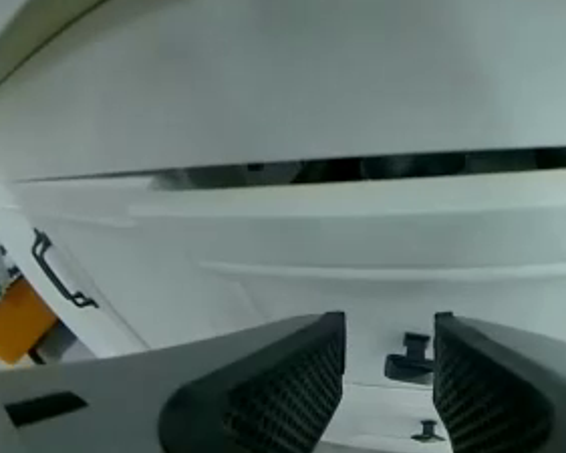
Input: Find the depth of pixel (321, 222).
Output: 11.8 cm
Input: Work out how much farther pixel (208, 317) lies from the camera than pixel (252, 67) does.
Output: 16.6 cm
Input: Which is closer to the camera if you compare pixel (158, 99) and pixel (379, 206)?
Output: pixel (379, 206)
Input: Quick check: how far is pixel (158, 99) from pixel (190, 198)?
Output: 5.1 cm
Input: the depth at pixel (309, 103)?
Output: 11.0 cm
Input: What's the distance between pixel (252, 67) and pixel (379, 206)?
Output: 7.3 cm
